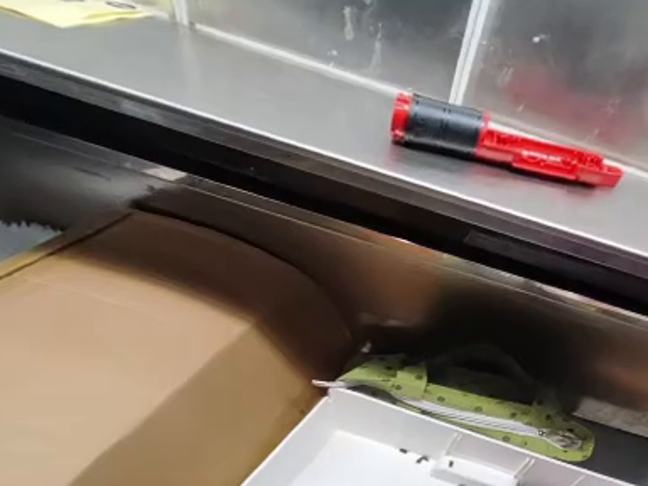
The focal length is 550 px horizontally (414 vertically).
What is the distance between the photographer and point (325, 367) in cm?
68.9

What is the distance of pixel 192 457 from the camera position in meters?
0.506

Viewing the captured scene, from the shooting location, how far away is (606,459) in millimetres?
575

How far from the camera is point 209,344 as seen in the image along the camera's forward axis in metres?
0.554

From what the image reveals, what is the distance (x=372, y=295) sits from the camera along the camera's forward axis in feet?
2.266
